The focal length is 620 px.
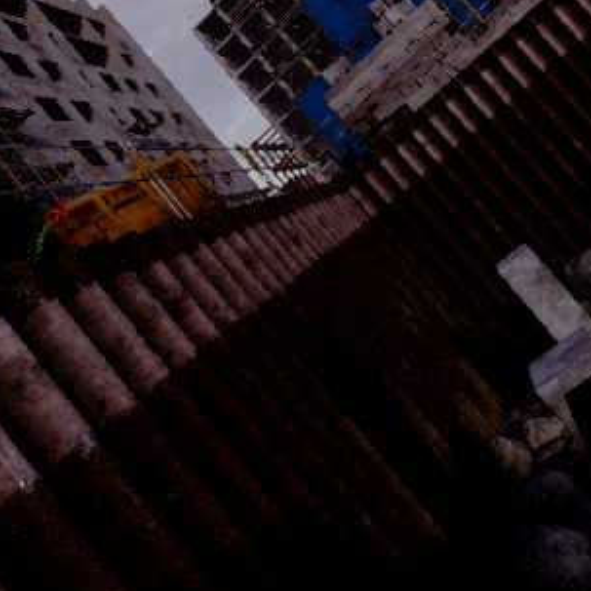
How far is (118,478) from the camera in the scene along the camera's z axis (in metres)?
3.77

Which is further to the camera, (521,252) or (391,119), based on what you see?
(391,119)

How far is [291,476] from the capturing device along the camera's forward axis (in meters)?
5.18

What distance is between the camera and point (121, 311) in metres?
5.05

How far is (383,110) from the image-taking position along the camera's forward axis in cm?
1706

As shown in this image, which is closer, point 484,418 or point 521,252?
point 521,252

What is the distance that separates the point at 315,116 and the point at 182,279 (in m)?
69.0

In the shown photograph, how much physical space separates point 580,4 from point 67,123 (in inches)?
1461

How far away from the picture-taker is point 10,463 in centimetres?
330

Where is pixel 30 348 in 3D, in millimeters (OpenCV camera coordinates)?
(-1650, 301, 4069)

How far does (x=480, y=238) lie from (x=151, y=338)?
35.1ft

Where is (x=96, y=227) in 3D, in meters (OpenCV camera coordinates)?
(-2.87, -1.04, 9.14)

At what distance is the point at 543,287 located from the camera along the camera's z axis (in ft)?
31.5

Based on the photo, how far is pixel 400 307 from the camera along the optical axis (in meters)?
11.7

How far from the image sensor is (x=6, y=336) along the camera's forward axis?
3772mm

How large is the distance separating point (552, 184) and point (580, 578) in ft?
29.0

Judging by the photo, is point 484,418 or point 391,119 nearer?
point 484,418

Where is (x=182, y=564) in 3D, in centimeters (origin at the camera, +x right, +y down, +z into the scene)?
(-62, 147, 376)

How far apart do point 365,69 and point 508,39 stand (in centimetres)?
482

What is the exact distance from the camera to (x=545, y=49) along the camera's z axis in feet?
42.5

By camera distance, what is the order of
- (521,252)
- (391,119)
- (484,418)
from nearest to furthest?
(521,252) < (484,418) < (391,119)

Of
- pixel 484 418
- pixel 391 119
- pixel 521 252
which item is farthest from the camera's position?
pixel 391 119

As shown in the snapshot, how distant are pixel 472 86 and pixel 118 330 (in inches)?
451
